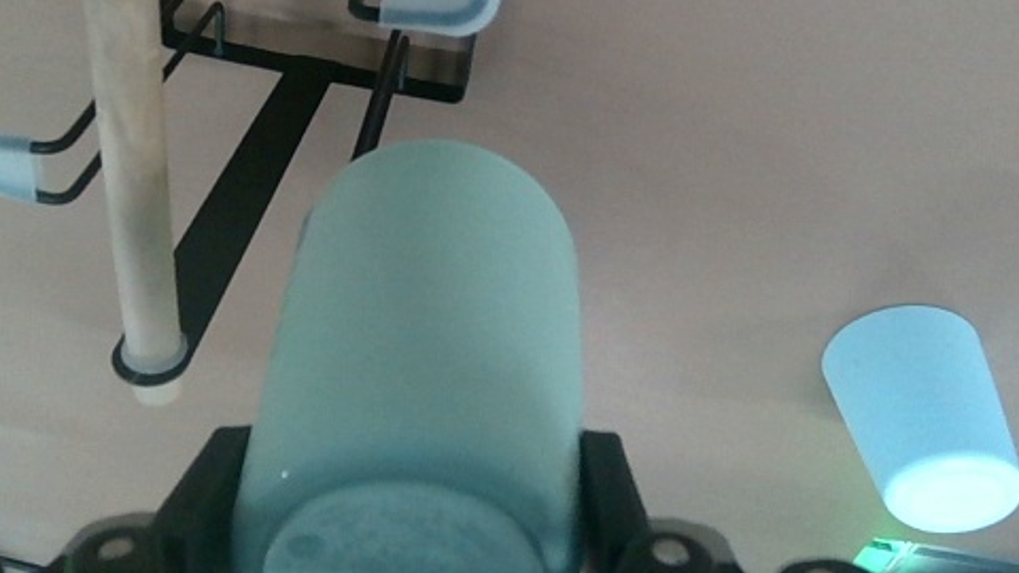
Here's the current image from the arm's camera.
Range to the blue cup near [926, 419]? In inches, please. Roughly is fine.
14 in
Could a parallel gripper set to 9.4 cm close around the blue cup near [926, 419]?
Yes
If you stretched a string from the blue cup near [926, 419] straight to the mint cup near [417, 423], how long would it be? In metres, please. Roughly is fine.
0.32 m
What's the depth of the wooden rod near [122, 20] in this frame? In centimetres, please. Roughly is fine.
15 cm
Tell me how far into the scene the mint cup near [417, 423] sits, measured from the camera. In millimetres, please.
121 mm
